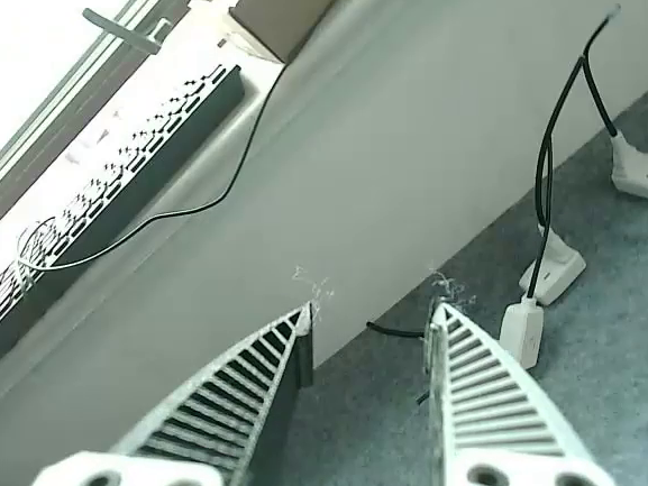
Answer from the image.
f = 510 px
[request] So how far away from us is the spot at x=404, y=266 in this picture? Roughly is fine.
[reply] 56 centimeters.
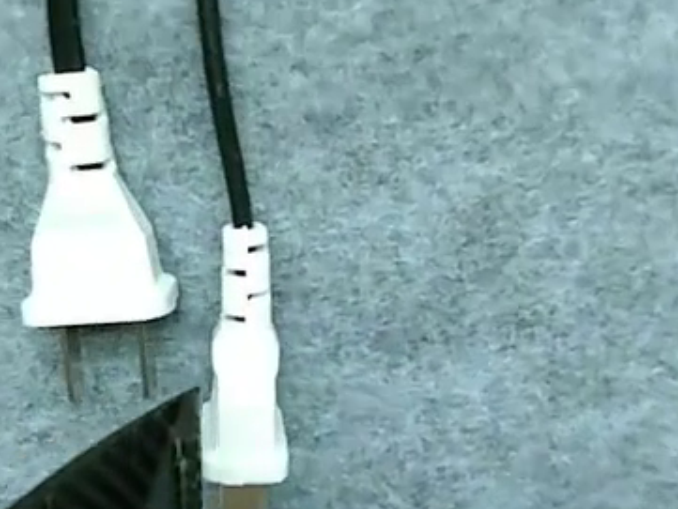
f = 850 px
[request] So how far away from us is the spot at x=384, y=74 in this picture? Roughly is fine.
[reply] 14 centimeters.
